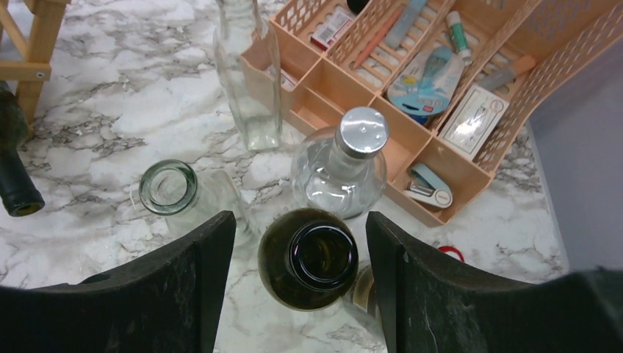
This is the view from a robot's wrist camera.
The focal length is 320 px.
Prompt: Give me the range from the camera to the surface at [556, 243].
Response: about 439 mm

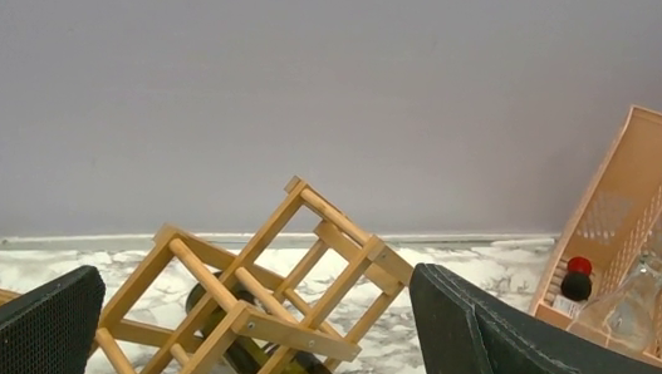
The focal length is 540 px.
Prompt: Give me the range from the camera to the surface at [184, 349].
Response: about 566 mm

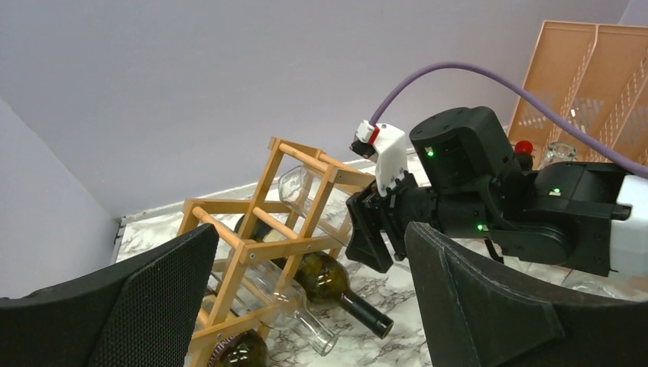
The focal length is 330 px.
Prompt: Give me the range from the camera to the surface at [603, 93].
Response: about 619 mm

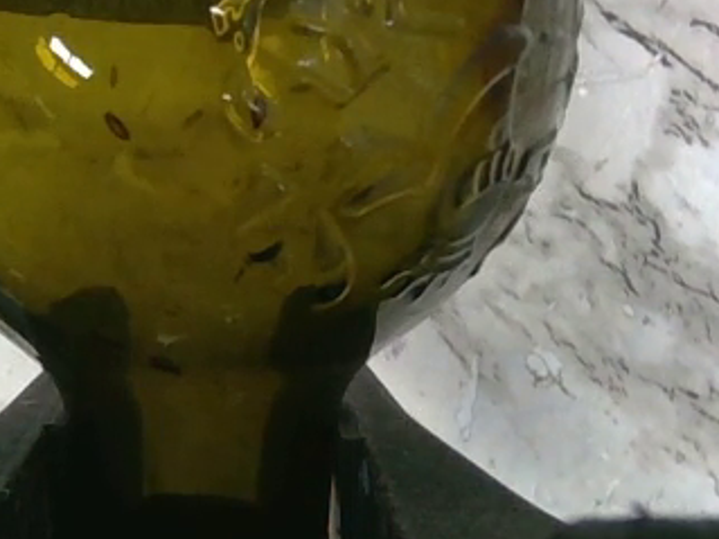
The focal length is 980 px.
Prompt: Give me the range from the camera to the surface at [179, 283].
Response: about 89 mm

